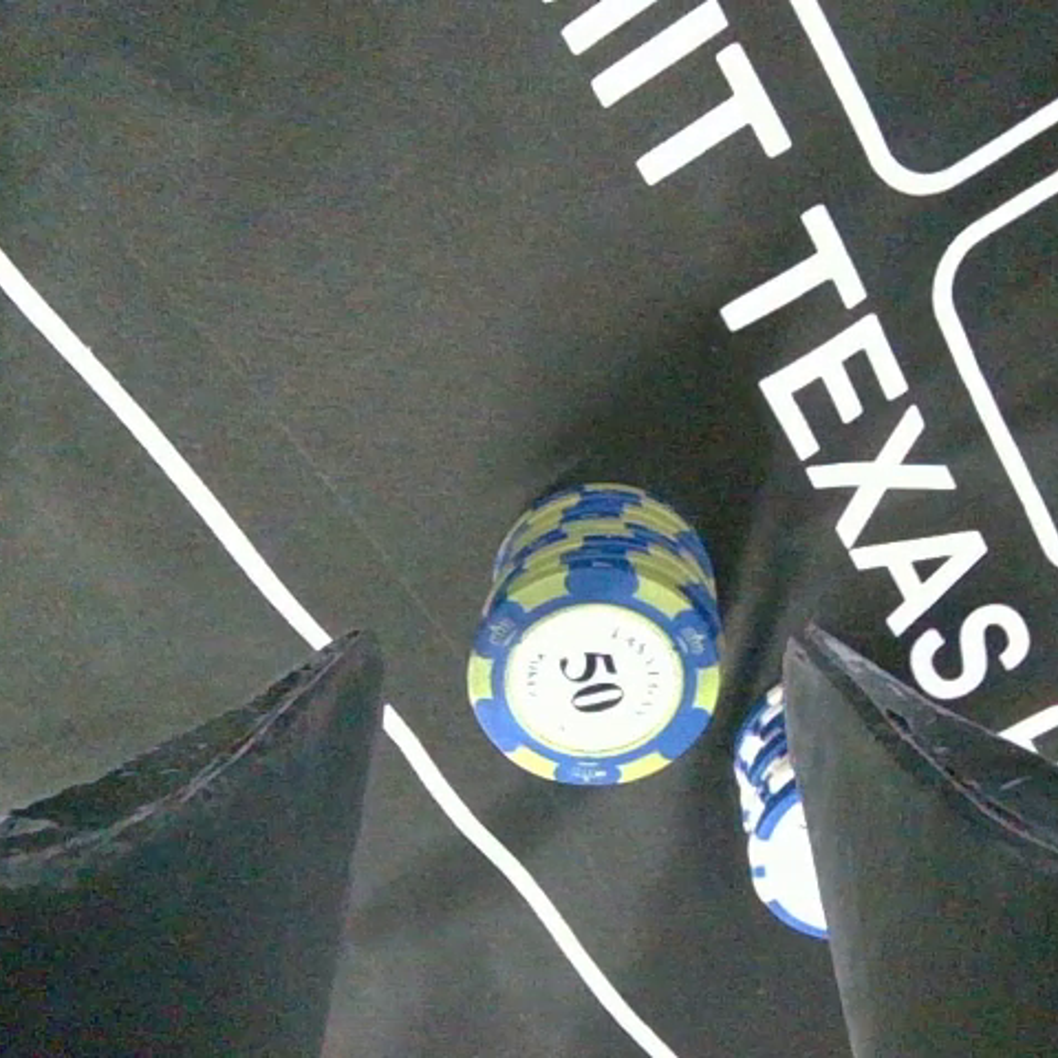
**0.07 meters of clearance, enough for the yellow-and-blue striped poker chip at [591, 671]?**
yep

